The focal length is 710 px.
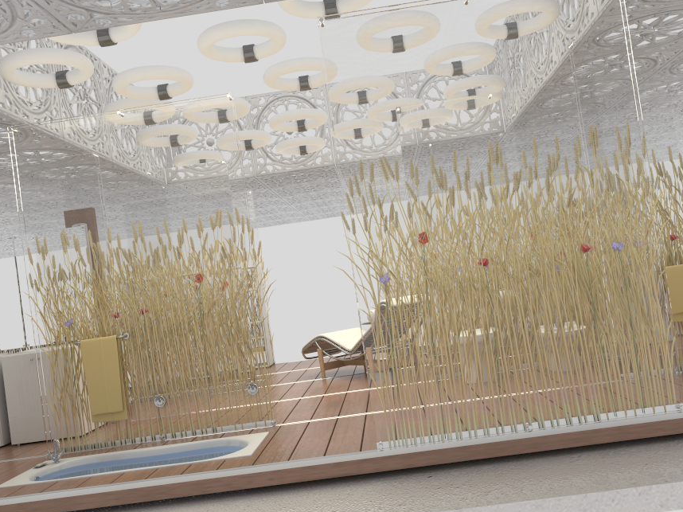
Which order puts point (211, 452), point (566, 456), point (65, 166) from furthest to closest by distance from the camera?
point (65, 166) > point (211, 452) > point (566, 456)

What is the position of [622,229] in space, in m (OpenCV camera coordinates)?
(1.64, -0.15, 4.08)

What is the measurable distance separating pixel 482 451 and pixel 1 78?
4.87 meters

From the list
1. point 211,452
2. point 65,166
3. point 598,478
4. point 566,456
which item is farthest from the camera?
point 65,166

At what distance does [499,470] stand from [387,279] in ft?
4.13

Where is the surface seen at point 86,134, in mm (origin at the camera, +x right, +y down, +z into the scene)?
(-2005, -950, 5596)

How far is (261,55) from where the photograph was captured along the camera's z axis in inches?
235

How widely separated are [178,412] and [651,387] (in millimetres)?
3397

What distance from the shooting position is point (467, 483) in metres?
3.82

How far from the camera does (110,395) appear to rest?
213 inches

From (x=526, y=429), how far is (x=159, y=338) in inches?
114

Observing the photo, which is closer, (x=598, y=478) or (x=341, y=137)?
(x=598, y=478)

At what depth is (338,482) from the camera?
421 cm

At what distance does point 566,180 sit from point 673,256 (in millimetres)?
1716

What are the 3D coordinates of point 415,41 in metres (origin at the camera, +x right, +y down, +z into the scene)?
(0.44, -1.27, 4.20)

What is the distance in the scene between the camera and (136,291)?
5.53m

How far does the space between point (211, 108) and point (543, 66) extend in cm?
260

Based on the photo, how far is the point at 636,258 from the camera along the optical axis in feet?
13.4

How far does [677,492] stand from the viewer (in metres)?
3.36

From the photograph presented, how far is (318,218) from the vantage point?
58.2 feet

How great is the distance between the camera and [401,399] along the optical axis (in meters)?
4.13

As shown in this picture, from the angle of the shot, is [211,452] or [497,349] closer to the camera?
[497,349]

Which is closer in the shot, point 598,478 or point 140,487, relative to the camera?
point 598,478
